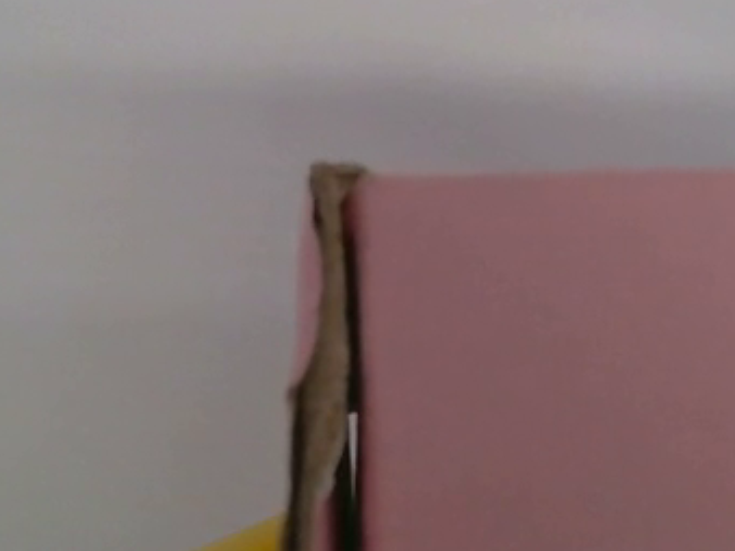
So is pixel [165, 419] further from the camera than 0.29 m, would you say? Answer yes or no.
no
